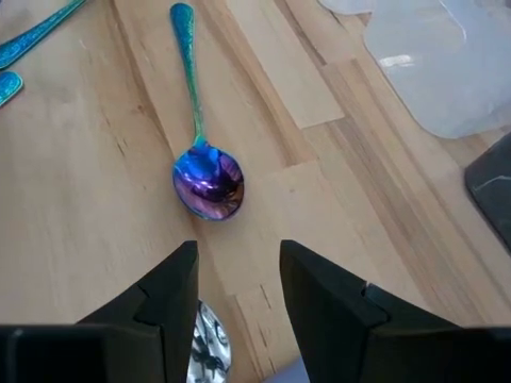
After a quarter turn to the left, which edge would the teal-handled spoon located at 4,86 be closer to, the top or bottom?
Bottom
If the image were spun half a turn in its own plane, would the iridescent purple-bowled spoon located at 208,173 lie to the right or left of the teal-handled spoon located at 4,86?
Left
